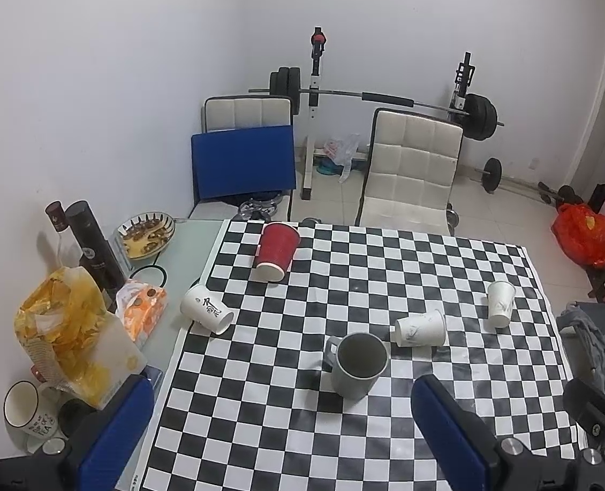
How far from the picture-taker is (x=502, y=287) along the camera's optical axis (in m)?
0.656

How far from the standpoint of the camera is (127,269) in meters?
0.706

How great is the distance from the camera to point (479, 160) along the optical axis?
2.539m

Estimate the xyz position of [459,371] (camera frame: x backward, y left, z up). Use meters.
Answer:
(-0.572, -0.321, -0.244)

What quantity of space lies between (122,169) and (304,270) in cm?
57.9

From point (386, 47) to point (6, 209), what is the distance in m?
2.331

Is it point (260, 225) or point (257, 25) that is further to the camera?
point (257, 25)

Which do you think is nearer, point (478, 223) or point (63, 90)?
point (63, 90)

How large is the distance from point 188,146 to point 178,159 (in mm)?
110

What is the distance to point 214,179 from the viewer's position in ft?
4.626

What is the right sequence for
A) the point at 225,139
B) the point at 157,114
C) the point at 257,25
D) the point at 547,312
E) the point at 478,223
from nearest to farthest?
the point at 547,312
the point at 157,114
the point at 225,139
the point at 257,25
the point at 478,223

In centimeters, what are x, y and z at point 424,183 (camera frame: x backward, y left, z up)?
(-142.8, -55.9, 29.2)

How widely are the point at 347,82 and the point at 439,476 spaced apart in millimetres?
2355

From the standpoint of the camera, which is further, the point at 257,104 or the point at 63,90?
the point at 257,104

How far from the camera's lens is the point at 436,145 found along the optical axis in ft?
4.323

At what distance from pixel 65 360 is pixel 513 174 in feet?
10.898

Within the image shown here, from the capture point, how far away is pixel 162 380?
536 millimetres

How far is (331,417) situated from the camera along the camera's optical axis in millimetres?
507

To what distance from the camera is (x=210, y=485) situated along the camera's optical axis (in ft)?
1.322

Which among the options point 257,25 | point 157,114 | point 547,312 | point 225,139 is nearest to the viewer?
point 547,312

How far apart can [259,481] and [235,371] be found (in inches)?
8.24

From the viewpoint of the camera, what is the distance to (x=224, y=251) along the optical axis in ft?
2.592

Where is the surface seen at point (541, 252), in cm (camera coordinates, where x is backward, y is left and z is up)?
(-197.7, -177.5, 0.2)
